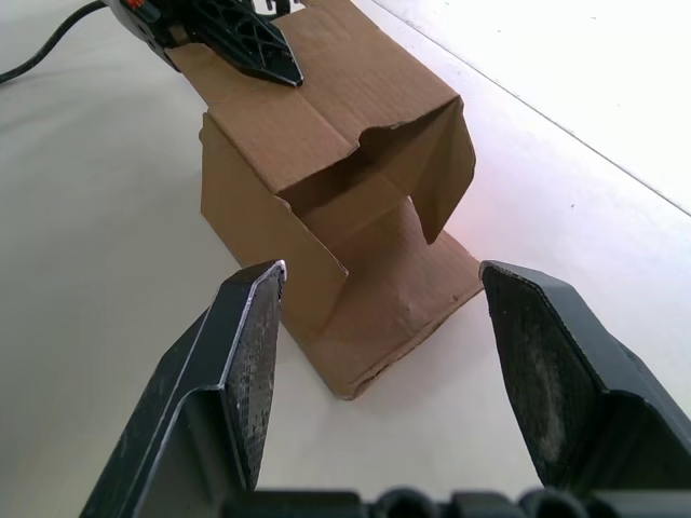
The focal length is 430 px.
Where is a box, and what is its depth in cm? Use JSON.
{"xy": [368, 180], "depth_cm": 25.0}
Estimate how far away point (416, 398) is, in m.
0.20
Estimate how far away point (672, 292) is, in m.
0.26
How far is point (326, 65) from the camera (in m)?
0.20
